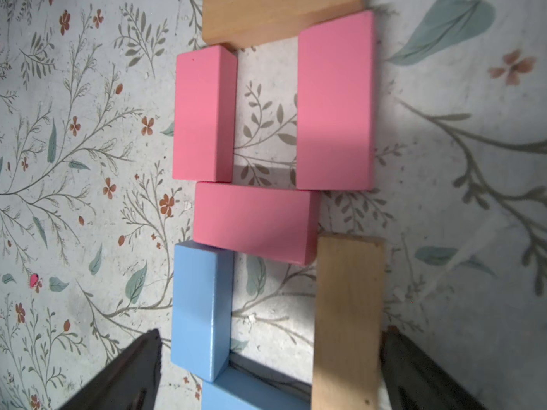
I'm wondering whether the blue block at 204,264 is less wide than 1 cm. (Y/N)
N

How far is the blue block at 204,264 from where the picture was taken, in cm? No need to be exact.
Around 13 cm

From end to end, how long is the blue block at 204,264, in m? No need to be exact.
Around 0.06 m

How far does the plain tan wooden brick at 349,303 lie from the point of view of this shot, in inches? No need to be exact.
Around 4 in

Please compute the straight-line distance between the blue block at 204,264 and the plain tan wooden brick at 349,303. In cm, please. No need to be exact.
Around 7 cm

